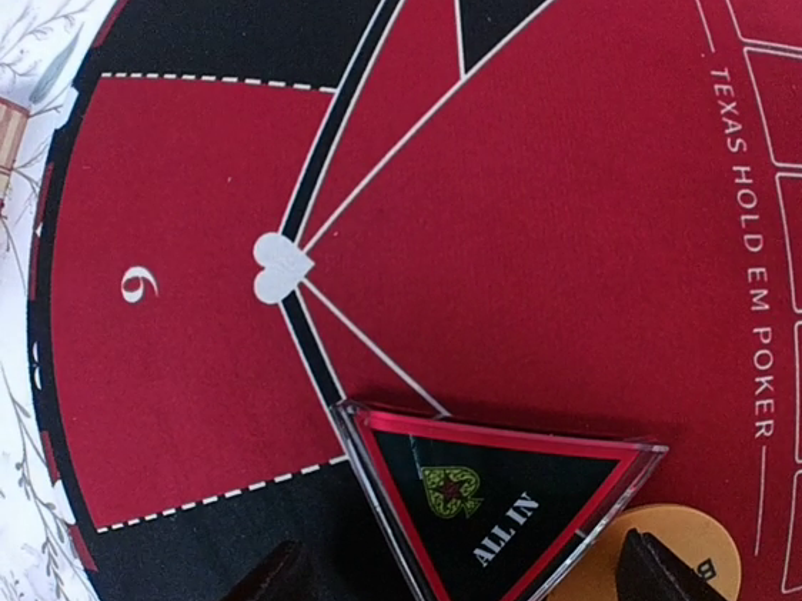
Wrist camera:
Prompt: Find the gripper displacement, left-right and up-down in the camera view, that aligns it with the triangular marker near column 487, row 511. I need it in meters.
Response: 0.005 m to the right, 0.008 m up

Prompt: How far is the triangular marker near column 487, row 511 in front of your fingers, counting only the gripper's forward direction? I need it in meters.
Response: 0.009 m

